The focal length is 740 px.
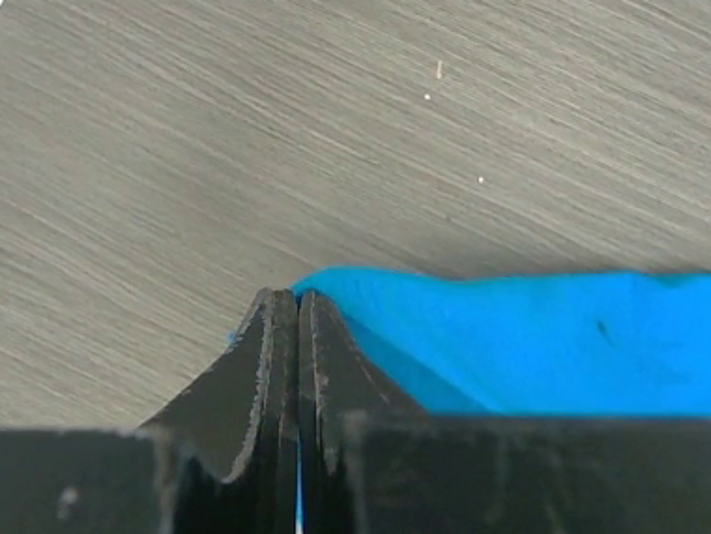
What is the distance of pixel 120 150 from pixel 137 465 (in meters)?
0.394

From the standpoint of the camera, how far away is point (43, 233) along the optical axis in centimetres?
39.5

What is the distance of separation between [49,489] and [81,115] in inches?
15.97

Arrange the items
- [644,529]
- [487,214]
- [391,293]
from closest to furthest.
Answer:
[644,529], [391,293], [487,214]

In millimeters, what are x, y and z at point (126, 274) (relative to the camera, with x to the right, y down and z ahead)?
(-126, 4, 397)

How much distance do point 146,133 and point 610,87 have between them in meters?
0.265

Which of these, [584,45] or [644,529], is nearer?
[644,529]

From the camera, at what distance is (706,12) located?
1.403ft

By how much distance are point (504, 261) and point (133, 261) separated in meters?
0.204

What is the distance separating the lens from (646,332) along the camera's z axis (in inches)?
15.68

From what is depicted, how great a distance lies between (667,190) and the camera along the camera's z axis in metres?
0.420

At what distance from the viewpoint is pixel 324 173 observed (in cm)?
40.8

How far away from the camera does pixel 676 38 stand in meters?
0.426

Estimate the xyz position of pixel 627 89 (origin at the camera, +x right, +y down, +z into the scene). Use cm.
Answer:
(15.5, -10.2, 42.2)

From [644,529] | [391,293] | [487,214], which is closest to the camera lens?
[644,529]

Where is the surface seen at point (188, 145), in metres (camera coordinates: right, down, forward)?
(-0.094, -0.068, 0.404)

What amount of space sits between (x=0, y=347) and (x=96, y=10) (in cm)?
19.6

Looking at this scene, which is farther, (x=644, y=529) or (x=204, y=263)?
(x=204, y=263)

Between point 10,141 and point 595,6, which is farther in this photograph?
point 595,6

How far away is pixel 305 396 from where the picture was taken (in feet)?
0.300

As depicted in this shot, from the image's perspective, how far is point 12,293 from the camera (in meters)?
0.393

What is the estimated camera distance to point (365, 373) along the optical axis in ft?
0.326

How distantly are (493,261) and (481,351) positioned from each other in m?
0.055
